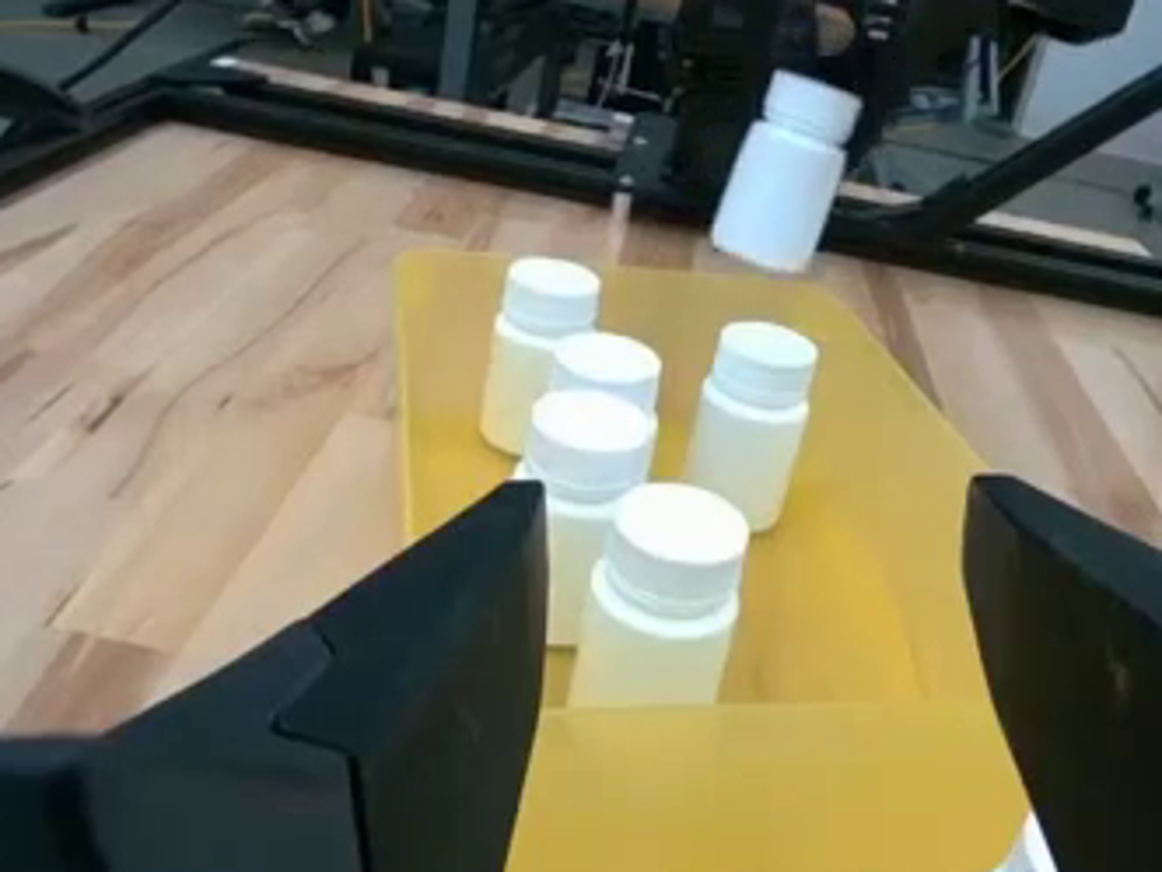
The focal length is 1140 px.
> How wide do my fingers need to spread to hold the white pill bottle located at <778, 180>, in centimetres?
3.9 centimetres
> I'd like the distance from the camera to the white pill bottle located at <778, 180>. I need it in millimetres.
422 millimetres
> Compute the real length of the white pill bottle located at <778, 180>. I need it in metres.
0.074 metres
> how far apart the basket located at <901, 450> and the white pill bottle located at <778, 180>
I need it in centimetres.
10.9 centimetres
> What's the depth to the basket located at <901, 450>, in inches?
16.2 inches
